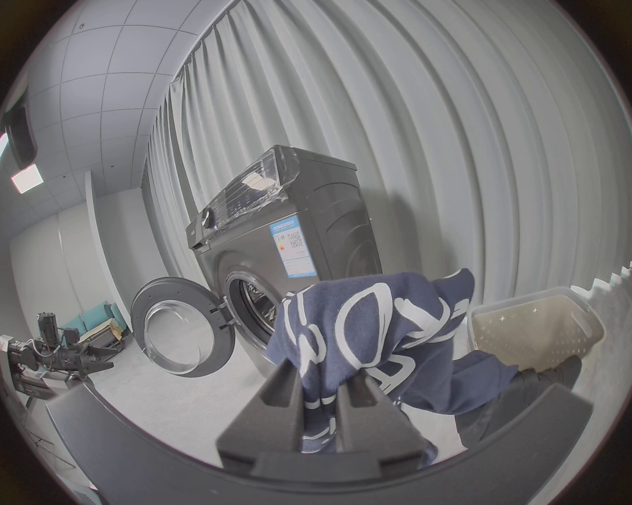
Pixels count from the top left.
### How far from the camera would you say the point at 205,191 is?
roughly 49.8 inches

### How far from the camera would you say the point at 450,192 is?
roughly 22.6 inches

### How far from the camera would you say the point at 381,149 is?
roughly 25.7 inches

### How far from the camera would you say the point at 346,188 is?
roughly 18.0 inches

